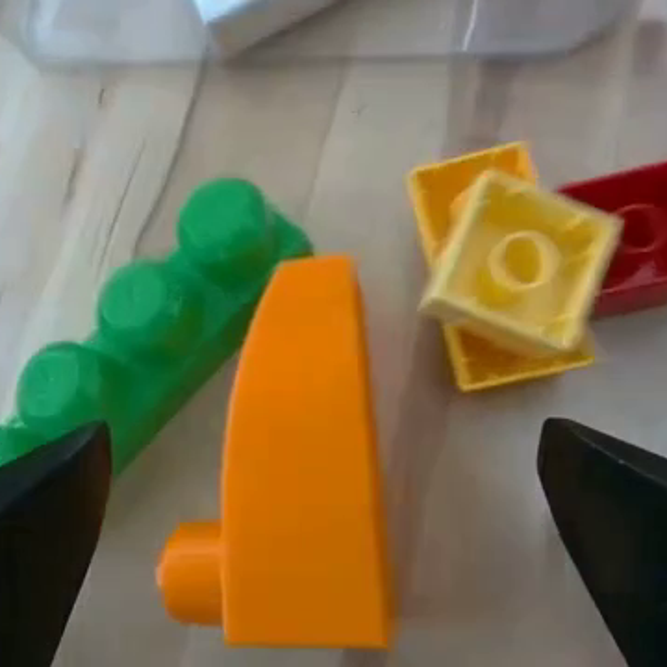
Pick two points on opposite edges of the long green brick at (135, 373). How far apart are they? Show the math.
Real size ≈ 3.5 cm
Endpoints: (91, 331), (175, 412)
Apparent size = sqrt((175 - 91)^2 + (412 - 331)^2) = 117 px
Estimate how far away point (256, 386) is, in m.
0.149
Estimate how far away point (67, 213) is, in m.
0.219
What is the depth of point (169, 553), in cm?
15.2
